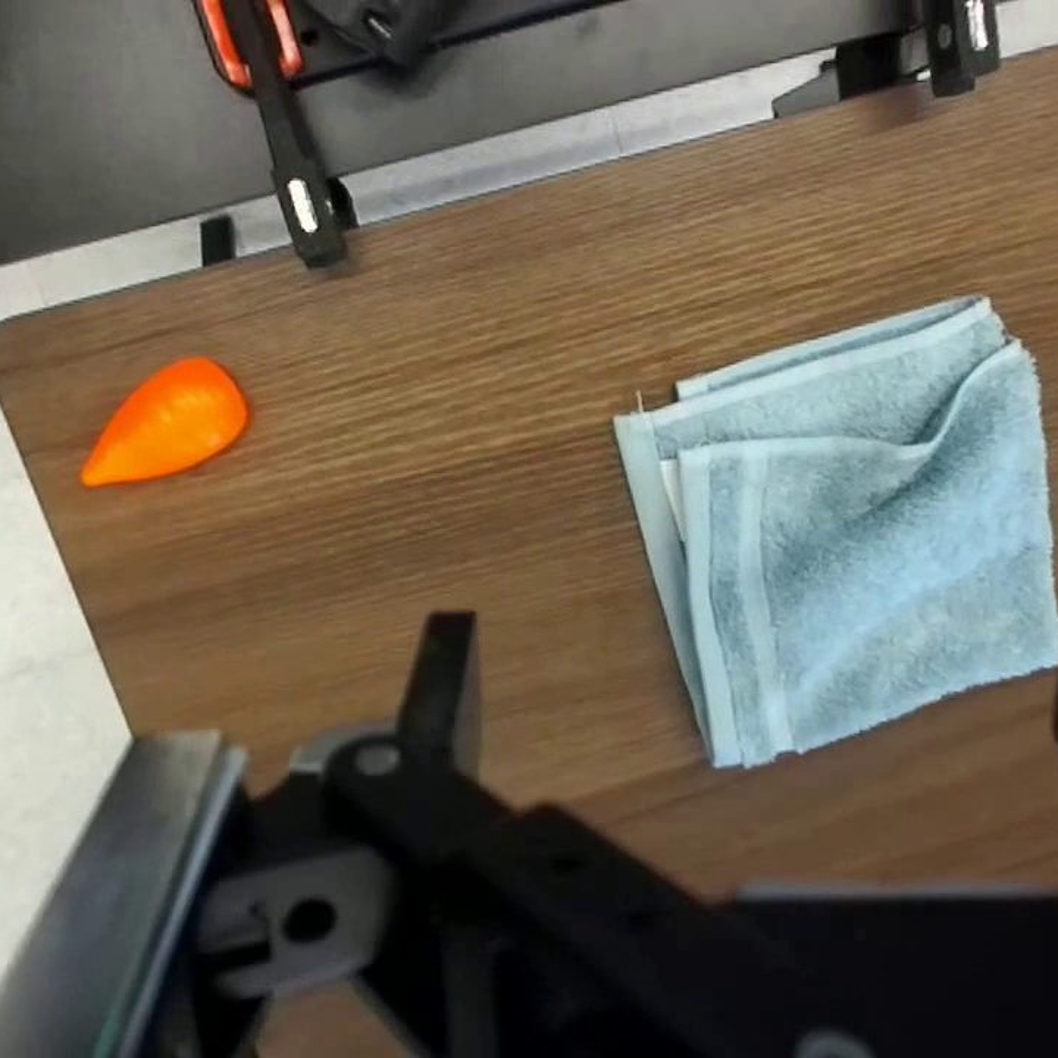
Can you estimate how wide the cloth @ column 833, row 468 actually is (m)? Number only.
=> 0.186
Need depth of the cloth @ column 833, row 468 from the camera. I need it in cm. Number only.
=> 50.0
